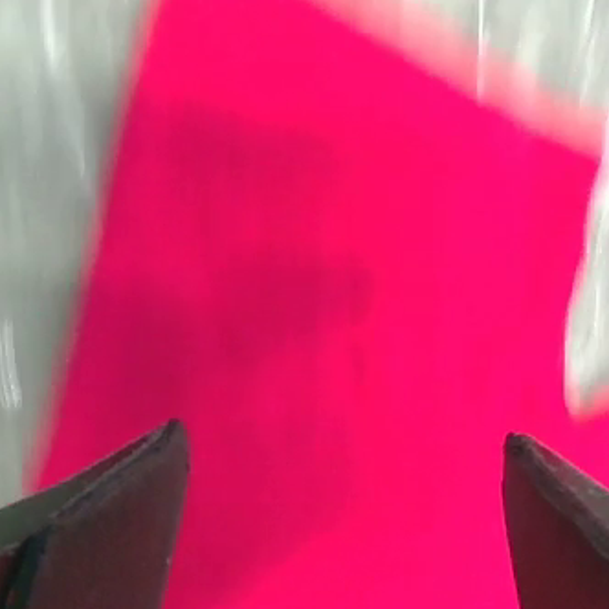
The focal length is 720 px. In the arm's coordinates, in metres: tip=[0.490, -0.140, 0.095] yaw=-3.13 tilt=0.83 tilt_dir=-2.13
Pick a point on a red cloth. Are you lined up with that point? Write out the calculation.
Red cloth: pixel (340, 250)
Going straight down, the gripper lands at: (226, 374)
Gap right in the picture ≈ 0.036 m
Gap up in the picture ≈ 0.036 m
Picture right, in the arm's axes = (cos(yaw), sin(yaw)) = (cos(-3.13), sin(-3.13)) = (-1.000, -0.012)
Picture up, in the arm's axes = (-sin(yaw), cos(yaw)) = (0.012, -1.000)
Move = gap right · picture right + gap up · picture up = 0.036 · (-1.000, -0.012) + 0.036 · (0.012, -1.000) = (-0.036, -0.036) m
Goal = tip + move = (0.490, -0.140) + (-0.036, -0.036) = (0.454, -0.176) m
Length of the move = √((-0.036)² + (-0.036)²) = 0.051 m
Lined up (within 0.02 m)? 0.051 ≥ 0.02, so no
